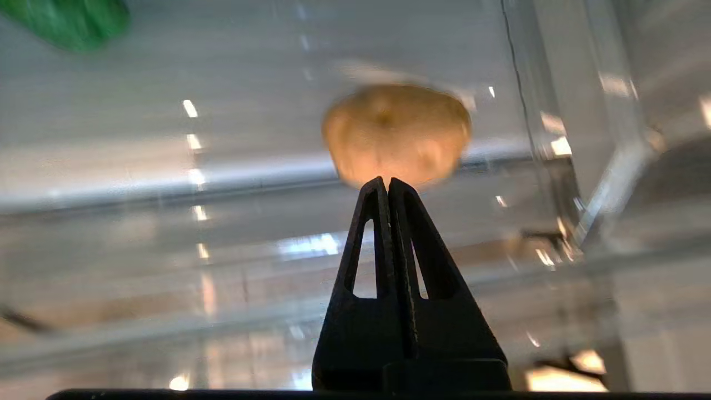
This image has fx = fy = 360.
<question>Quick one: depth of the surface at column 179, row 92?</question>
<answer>~10.3 in.</answer>
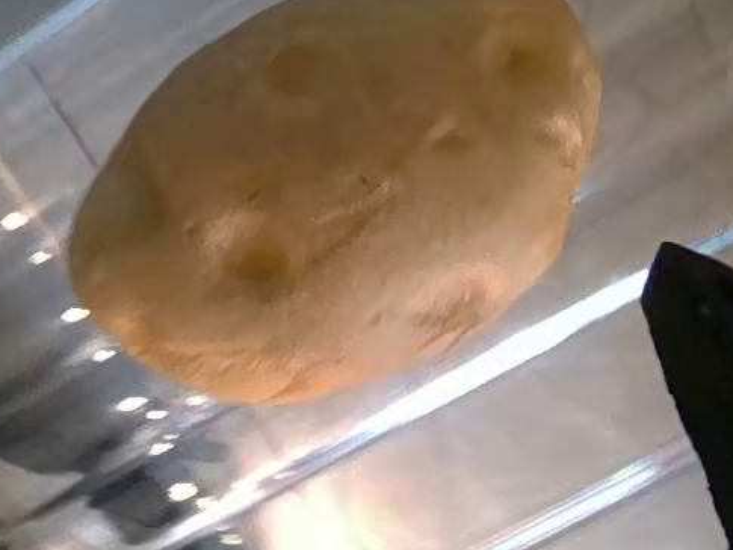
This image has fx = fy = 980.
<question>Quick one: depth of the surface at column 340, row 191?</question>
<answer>~5.5 in.</answer>
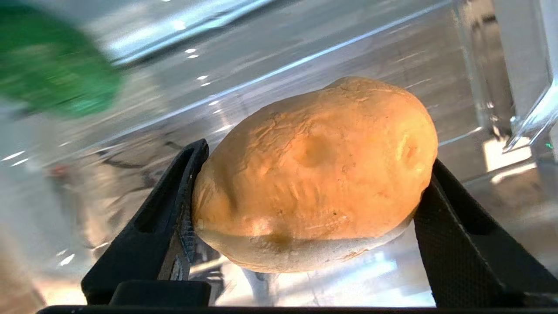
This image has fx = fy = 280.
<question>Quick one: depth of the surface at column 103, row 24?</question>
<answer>~10.4 in.</answer>
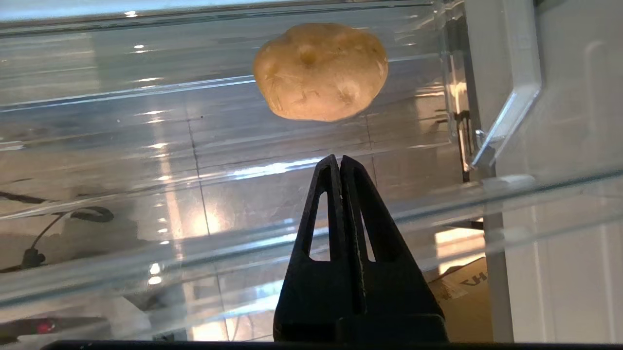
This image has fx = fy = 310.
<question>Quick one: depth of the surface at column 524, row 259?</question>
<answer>~12.6 in.</answer>
